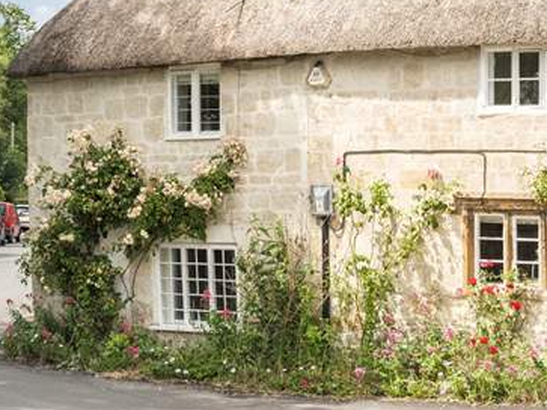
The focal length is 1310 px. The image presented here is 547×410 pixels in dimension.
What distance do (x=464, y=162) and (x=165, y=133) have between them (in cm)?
474

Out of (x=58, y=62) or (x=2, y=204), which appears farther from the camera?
(x=2, y=204)

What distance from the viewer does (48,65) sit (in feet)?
68.2

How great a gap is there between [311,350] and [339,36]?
437 centimetres

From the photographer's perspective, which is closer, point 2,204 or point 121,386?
point 121,386

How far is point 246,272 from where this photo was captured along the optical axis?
19.1 m

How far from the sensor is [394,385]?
57.3ft

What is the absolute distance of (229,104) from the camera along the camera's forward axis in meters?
19.5

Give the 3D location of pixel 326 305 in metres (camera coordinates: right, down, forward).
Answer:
(0.74, 1.42, 18.82)

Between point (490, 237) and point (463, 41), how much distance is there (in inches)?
106

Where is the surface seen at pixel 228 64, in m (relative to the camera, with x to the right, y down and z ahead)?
(-0.67, -2.09, 19.46)

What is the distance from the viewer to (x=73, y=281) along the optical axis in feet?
67.3

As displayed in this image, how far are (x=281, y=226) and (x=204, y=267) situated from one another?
177cm

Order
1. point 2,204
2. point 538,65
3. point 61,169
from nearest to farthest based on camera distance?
point 538,65, point 61,169, point 2,204

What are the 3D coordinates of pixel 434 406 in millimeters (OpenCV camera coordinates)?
(2020, 2526, 16840)

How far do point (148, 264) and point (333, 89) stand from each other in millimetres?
4121

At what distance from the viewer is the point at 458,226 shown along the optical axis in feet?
59.4

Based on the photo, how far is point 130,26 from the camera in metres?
20.2

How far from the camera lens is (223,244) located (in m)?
19.7

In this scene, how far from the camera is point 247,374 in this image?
1827cm

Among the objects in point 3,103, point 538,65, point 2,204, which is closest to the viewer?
point 538,65

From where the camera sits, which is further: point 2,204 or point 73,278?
point 2,204

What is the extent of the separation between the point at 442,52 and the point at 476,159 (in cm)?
154
